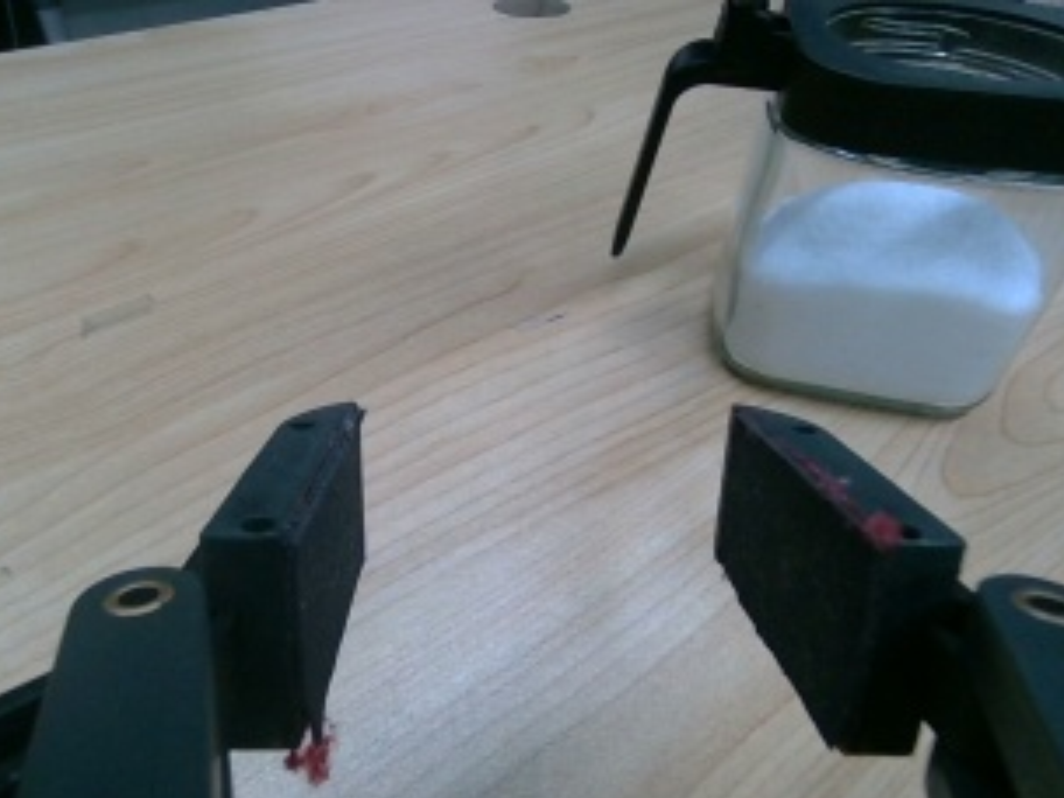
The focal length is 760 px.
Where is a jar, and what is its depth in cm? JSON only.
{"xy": [967, 120], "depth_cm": 14.7}
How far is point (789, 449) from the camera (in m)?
0.09
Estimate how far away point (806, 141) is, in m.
0.16
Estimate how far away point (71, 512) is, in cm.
17.1
